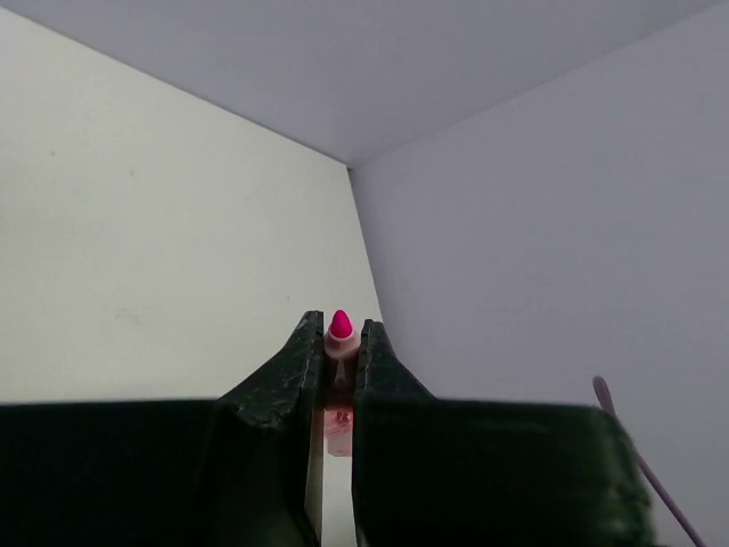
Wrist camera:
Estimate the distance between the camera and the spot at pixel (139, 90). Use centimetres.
About 54.8 centimeters.

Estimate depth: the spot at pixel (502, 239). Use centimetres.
About 86.7 centimeters.

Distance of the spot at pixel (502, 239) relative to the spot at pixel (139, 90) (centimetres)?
About 65.2 centimeters.

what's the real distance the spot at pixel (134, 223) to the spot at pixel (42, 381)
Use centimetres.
About 18.9 centimeters.

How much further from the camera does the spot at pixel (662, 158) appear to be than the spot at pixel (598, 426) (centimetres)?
About 70.6 centimeters.

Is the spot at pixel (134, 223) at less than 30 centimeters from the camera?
No.

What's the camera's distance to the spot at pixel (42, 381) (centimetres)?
About 37.0 centimeters.

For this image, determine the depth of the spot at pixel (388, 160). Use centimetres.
About 98.9 centimeters.

